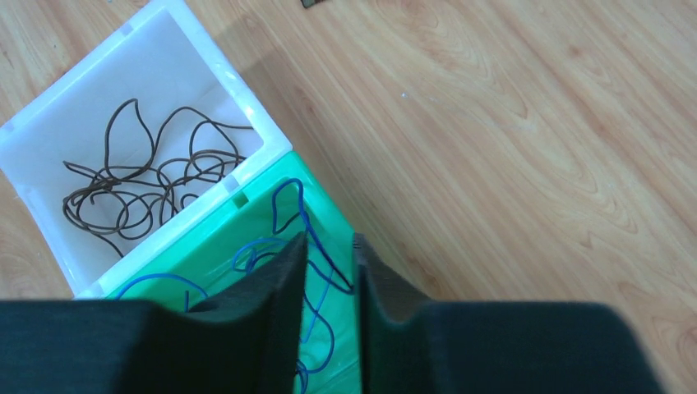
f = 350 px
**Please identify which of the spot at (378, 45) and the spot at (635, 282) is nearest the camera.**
the spot at (635, 282)

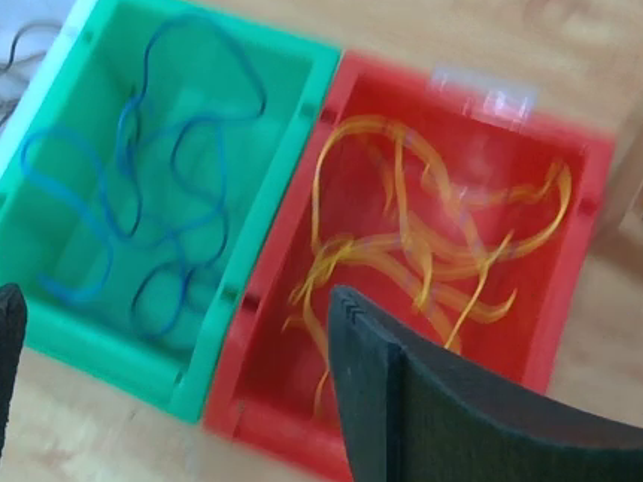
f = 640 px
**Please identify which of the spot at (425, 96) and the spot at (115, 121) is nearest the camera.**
the spot at (425, 96)

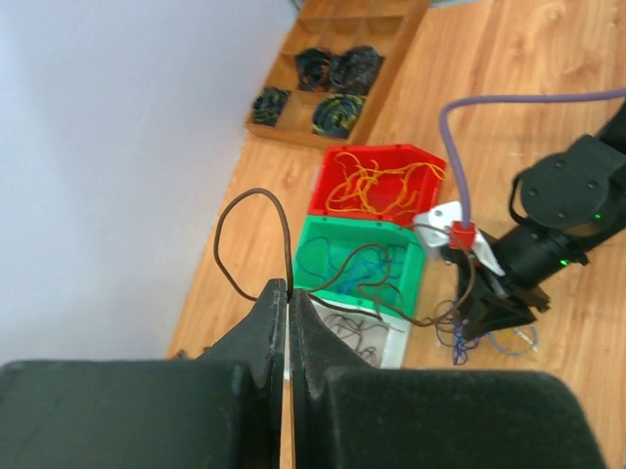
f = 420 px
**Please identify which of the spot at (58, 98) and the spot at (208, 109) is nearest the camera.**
the spot at (58, 98)

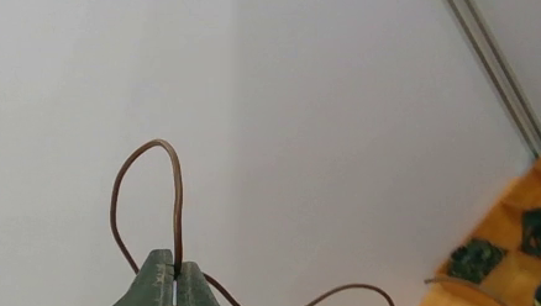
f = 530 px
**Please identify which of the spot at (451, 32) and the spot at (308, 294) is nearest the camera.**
the spot at (308, 294)

